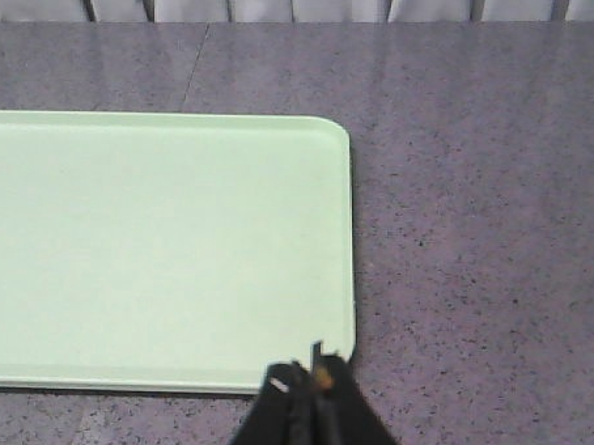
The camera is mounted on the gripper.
(1) which way to nudge the arm for the tray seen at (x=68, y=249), left or right
Solution: left
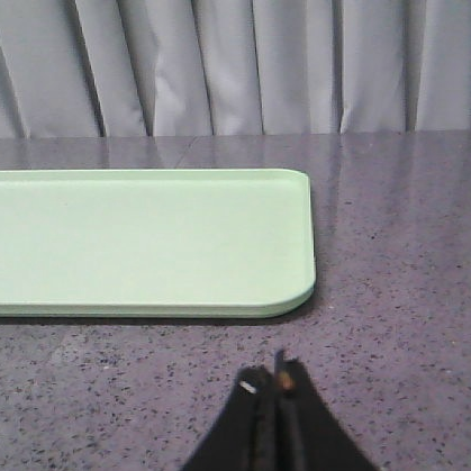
(2) which way to nudge the arm for the tray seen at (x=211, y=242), left or right
Solution: left
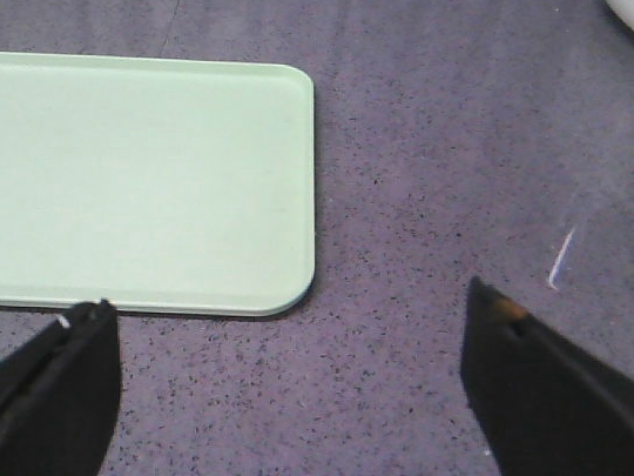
(3) which way to nudge the arm for the tray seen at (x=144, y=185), left or right
Solution: left
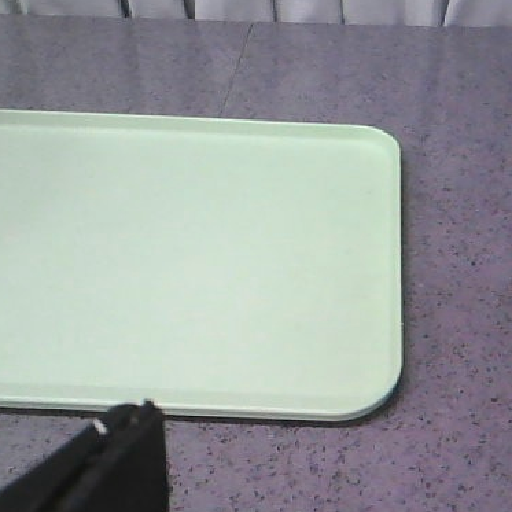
(4) which way to nudge the arm for the tray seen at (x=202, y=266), left or right
Solution: left
